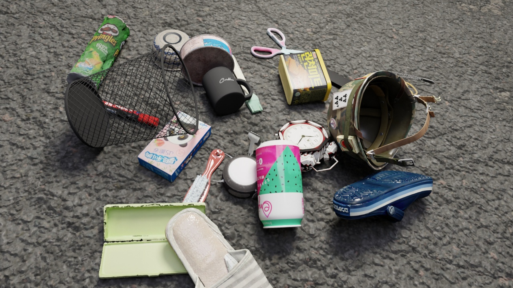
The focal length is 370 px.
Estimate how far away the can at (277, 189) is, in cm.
72.4
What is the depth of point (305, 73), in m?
0.902
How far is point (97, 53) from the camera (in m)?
0.869
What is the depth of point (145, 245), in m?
0.655
